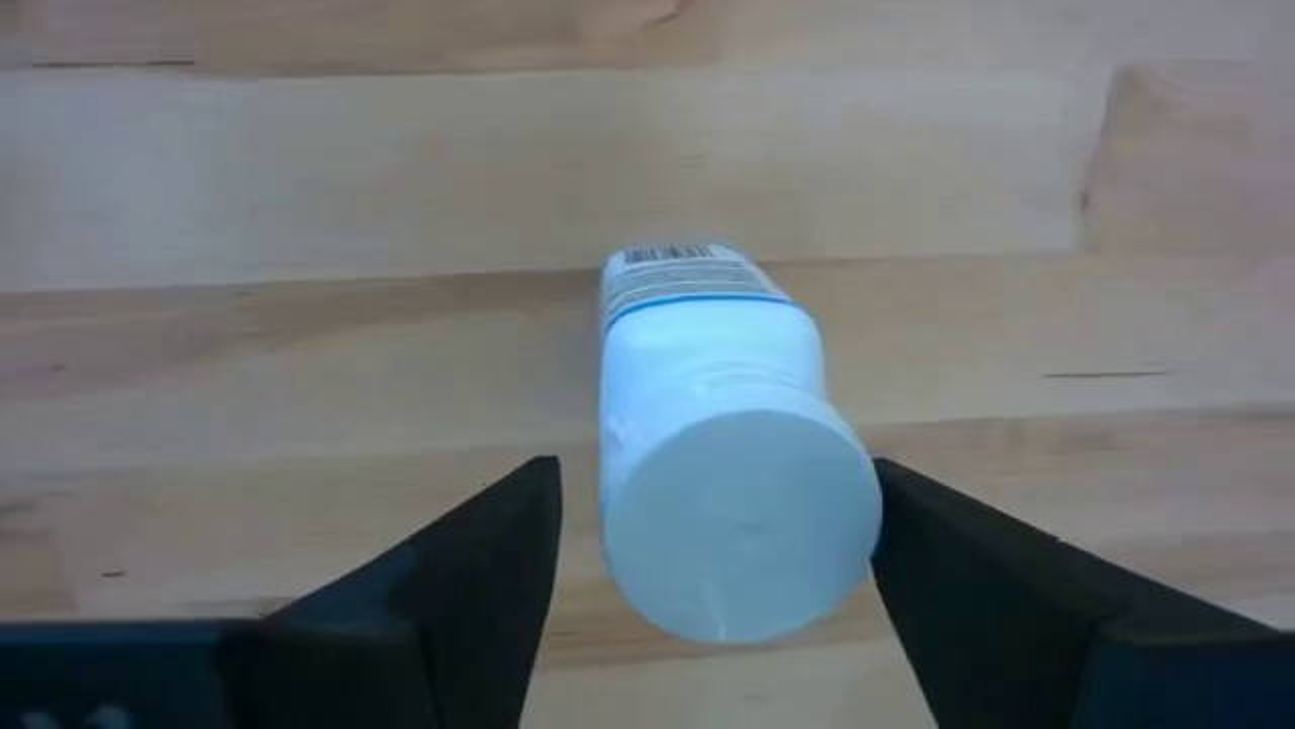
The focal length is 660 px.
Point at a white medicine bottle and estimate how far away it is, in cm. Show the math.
Position in the image: (713, 438)
Edges: (600, 445), (859, 440)
Size in the image = √((859 - 600)² + (445 - 440)²) = 259 px
Physical size ≈ 3.4 cm
Distance = focal length × physical size / size in the image = 660 × 3.4 / 259 = 8.7 cm
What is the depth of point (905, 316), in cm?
17.1
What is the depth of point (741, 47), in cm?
14.3
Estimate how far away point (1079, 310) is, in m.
0.17
